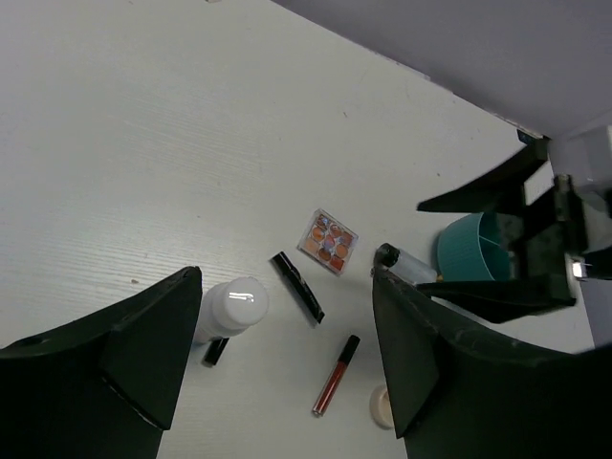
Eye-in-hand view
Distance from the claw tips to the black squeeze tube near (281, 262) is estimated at 30.7 centimetres.
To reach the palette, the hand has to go right.
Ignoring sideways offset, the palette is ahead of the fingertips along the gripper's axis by 23.2 centimetres.
